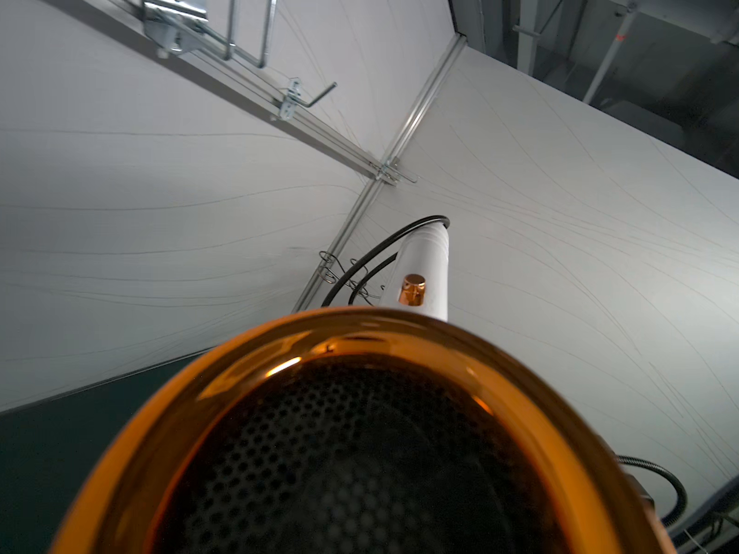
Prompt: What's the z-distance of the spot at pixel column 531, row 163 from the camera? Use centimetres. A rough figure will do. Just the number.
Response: 77

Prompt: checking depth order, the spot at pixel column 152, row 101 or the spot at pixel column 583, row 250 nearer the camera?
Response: spot at pixel column 152, row 101

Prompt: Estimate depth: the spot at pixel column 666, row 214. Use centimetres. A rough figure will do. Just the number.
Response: 68

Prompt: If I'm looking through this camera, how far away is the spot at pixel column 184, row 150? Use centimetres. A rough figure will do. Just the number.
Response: 42

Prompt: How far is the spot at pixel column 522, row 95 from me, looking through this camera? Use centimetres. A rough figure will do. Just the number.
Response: 77

